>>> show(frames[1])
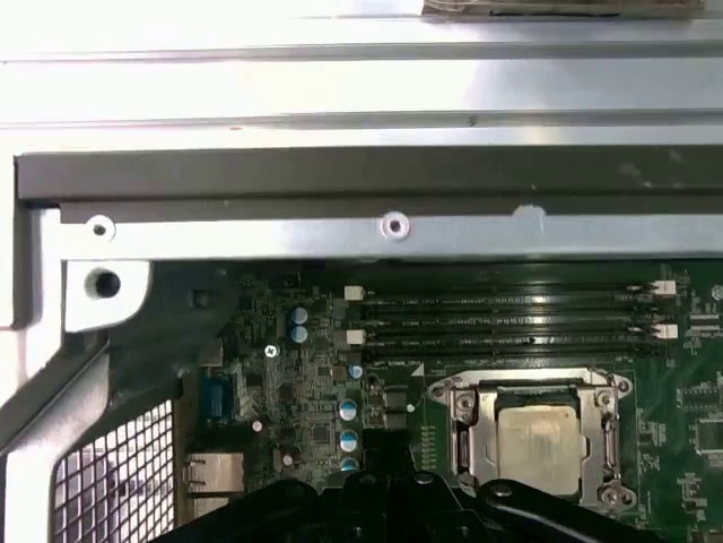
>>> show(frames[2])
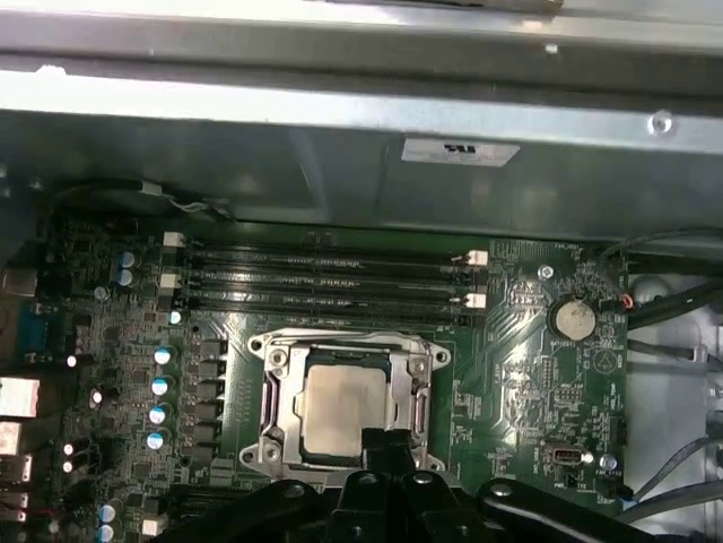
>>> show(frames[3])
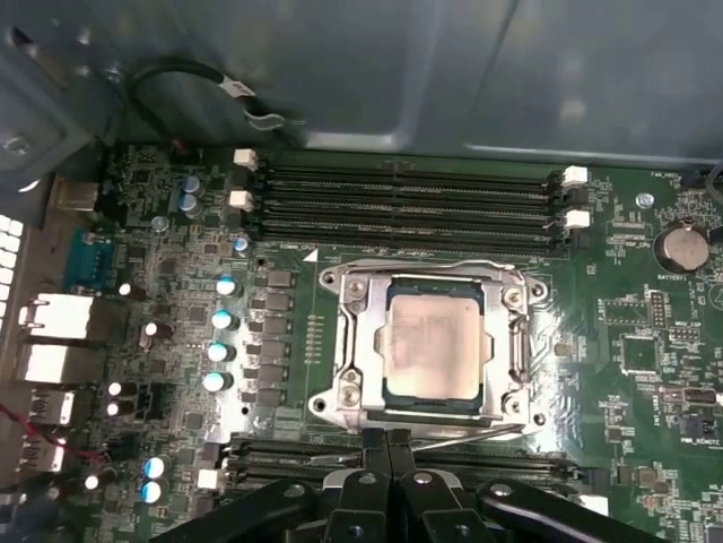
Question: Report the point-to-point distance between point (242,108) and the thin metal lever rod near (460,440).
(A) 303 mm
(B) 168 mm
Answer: (B)

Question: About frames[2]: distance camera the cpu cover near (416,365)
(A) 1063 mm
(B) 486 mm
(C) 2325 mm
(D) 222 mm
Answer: (D)

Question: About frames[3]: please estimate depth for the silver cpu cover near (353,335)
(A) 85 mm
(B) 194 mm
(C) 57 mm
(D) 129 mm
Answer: (B)

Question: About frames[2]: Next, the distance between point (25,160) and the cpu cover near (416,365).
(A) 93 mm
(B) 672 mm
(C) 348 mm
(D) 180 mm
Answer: (D)

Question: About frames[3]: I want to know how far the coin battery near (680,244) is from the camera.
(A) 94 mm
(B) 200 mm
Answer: (B)

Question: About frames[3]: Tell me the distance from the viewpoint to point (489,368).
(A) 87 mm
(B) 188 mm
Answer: (B)

